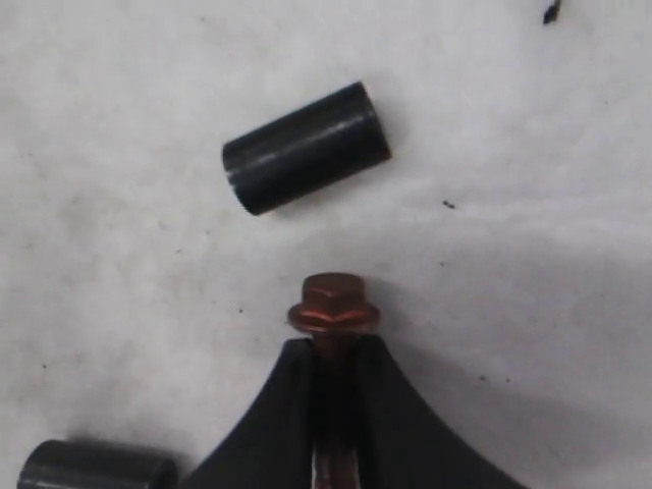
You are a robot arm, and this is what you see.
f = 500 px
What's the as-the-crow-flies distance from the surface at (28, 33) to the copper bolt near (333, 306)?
9.9 cm
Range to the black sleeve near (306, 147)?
10.6 cm
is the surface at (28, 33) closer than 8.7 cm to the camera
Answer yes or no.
no
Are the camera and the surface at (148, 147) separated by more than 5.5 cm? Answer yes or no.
yes
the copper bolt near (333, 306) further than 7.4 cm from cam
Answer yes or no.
yes
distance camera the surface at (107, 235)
12.6 cm
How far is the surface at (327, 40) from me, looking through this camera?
11.5 cm
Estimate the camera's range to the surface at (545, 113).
11.0 cm
